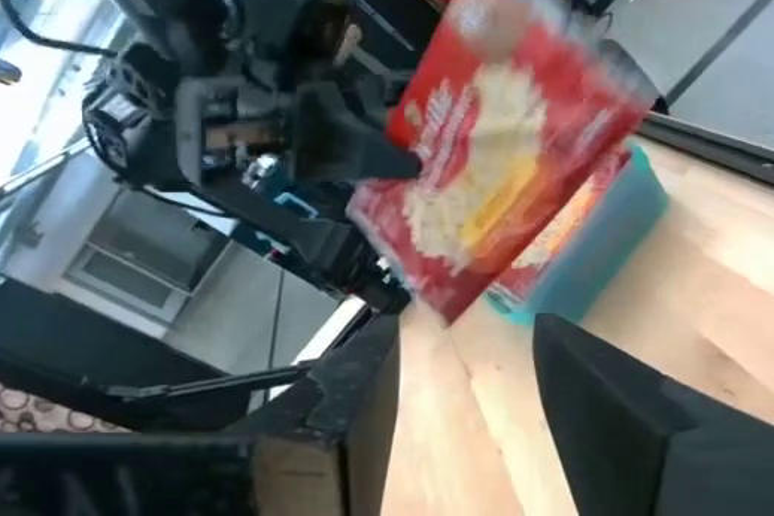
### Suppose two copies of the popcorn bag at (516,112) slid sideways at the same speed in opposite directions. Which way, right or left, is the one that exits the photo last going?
Left.

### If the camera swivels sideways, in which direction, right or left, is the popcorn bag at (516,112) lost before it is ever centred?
Left.

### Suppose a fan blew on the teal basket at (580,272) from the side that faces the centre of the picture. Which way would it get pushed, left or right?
Right.

